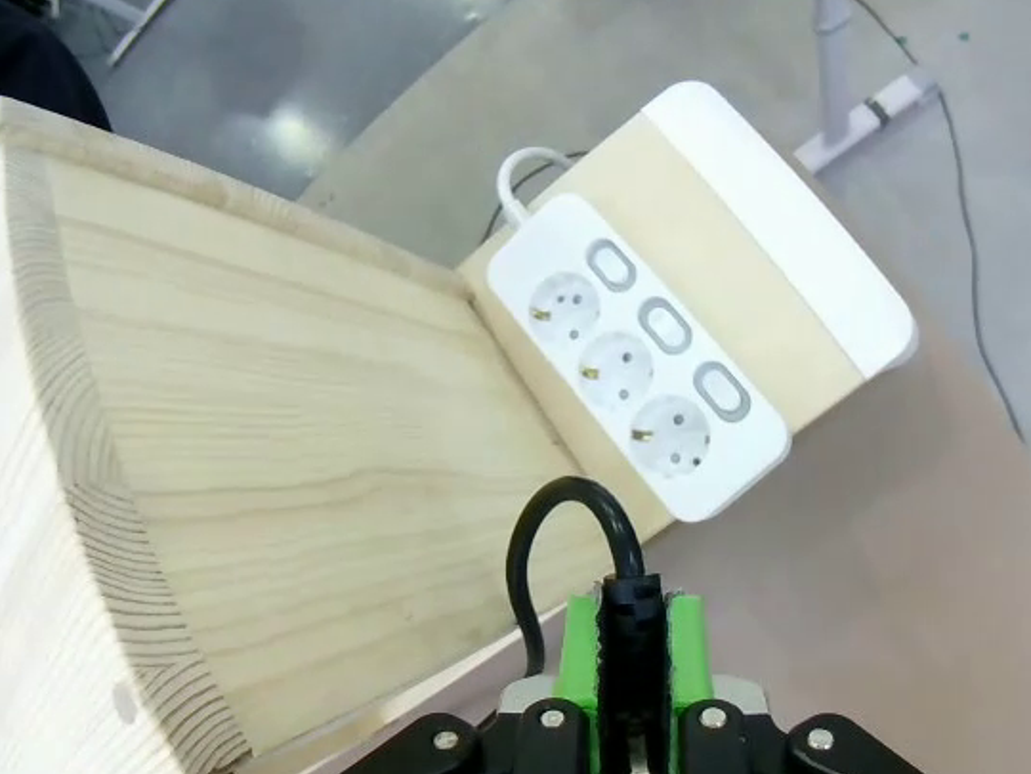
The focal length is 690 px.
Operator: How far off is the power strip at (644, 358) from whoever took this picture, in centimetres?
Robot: That's 32.8 cm.
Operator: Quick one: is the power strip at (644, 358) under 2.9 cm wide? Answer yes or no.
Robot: No
